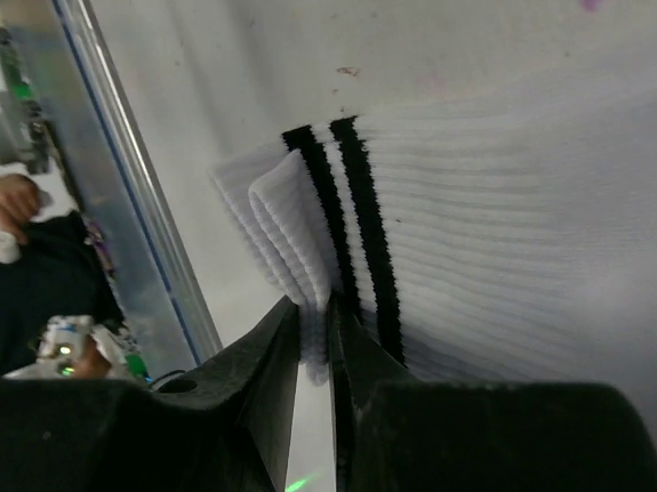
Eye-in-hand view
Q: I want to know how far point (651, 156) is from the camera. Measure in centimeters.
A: 7 centimeters, roughly.
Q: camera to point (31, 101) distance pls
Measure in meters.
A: Looks like 0.75 meters.
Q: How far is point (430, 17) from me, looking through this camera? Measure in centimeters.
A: 9 centimeters, roughly.
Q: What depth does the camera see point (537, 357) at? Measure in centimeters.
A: Close to 10 centimeters.
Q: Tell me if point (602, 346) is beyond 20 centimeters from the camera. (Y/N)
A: N
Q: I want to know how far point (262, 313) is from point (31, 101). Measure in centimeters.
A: ~76 centimeters
